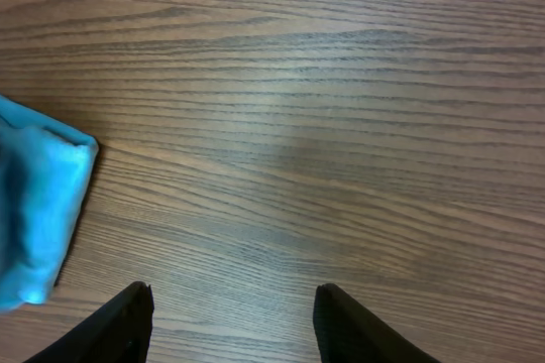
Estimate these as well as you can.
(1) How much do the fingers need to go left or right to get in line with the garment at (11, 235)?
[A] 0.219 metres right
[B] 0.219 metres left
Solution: B
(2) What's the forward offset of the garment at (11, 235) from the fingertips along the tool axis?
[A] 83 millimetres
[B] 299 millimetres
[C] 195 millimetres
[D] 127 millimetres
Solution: C
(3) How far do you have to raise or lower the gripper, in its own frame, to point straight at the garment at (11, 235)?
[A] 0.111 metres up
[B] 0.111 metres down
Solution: B
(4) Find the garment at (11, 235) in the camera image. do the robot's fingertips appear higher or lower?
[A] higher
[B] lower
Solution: B
